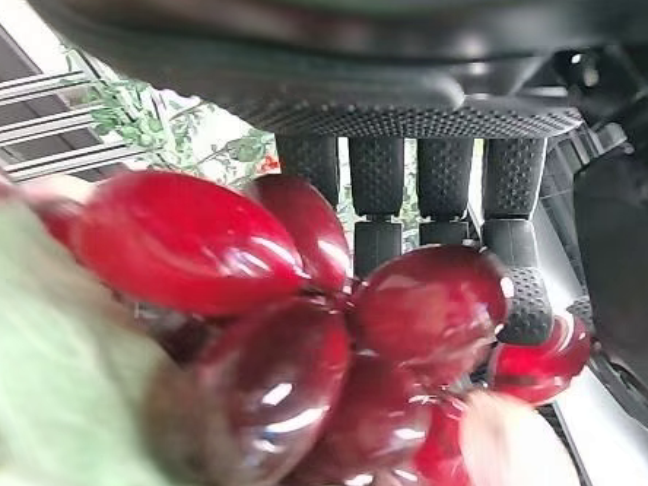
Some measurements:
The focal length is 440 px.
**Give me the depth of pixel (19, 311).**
Pixel (19, 311) sits about 7.1 cm away.

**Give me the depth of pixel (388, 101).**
Pixel (388, 101) sits about 6.1 cm away.

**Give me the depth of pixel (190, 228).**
Pixel (190, 228) sits about 7.6 cm away.

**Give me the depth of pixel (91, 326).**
Pixel (91, 326) sits about 7.6 cm away.

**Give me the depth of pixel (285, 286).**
Pixel (285, 286) sits about 7.8 cm away.

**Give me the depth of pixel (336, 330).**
Pixel (336, 330) sits about 7.3 cm away.

